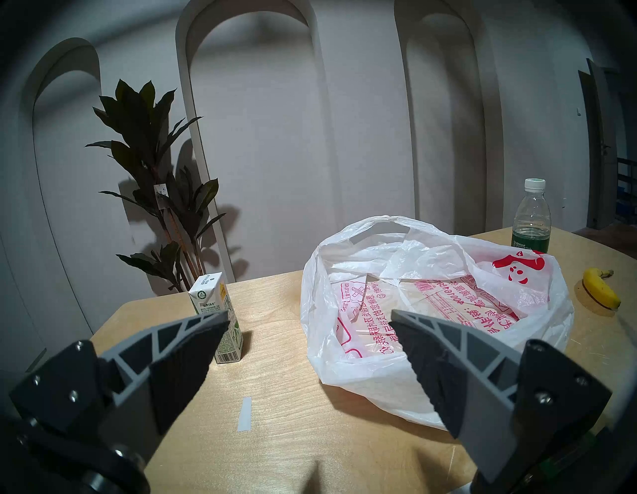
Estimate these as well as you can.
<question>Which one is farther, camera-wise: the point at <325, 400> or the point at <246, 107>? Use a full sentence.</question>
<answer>Between the point at <325, 400> and the point at <246, 107>, the greater distance from the camera belongs to the point at <246, 107>.</answer>
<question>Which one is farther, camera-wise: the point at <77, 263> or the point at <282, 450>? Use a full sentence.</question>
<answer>Between the point at <77, 263> and the point at <282, 450>, the greater distance from the camera belongs to the point at <77, 263>.</answer>
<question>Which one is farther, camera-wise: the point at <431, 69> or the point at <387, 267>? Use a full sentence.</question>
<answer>Between the point at <431, 69> and the point at <387, 267>, the greater distance from the camera belongs to the point at <431, 69>.</answer>
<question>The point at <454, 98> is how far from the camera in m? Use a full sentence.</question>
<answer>In camera coordinates, the point at <454, 98> has a depth of 1.62 m.</answer>
